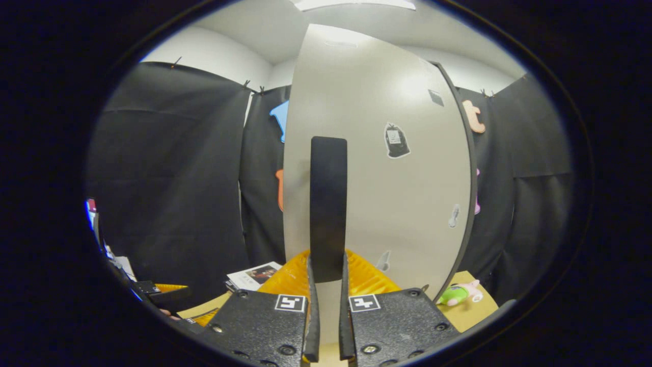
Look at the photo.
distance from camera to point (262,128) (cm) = 101
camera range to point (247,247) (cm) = 95
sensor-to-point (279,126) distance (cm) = 105
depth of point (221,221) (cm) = 78
